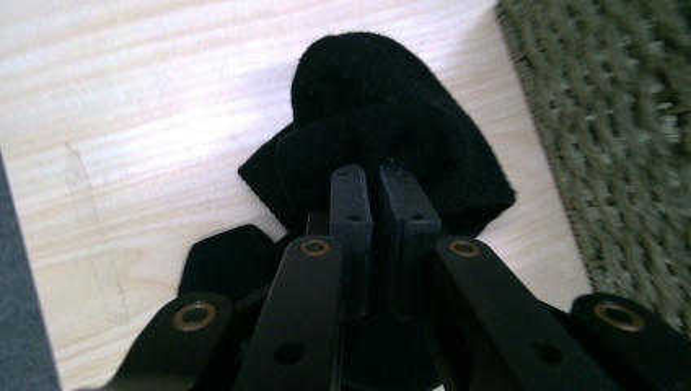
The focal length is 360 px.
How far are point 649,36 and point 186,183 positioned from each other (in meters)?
0.192

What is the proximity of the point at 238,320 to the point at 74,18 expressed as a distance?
19.6 cm

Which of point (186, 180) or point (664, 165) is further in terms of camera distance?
point (186, 180)

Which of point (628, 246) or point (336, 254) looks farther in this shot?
point (628, 246)

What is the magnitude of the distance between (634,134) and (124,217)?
0.720 feet

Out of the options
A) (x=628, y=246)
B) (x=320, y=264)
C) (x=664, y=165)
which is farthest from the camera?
(x=628, y=246)

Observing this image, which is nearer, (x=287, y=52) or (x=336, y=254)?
(x=336, y=254)

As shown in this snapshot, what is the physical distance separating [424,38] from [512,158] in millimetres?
77

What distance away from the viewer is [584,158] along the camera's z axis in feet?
0.517

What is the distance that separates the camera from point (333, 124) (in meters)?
0.123

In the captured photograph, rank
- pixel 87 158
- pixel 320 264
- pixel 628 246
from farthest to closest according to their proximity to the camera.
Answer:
pixel 87 158, pixel 628 246, pixel 320 264

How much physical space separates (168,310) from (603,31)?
0.165m

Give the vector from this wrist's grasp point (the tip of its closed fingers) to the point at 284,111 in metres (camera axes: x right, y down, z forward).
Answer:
(-0.040, -0.044, 0.065)

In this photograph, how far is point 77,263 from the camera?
16.6 cm

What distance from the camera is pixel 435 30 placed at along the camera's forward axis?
0.605 ft

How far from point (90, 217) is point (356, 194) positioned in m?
0.144

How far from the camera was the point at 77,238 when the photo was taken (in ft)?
0.548

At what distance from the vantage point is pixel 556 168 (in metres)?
0.176

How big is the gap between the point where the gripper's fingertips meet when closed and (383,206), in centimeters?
1.3

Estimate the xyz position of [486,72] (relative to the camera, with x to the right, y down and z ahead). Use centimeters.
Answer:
(7.3, -6.4, 18.4)

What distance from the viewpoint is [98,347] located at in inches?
6.42

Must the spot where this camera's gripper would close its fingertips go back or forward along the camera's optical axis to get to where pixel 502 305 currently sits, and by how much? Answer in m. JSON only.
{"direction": "back", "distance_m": 0.051}

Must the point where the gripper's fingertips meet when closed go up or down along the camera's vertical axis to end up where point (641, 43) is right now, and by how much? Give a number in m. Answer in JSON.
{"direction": "up", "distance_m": 0.053}

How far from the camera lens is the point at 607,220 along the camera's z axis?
155 mm

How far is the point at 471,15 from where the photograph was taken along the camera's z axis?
0.186 meters

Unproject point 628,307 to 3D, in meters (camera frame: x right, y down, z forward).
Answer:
(0.051, 0.020, 0.063)

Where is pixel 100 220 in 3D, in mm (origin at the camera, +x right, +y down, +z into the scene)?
(-118, 12, 168)
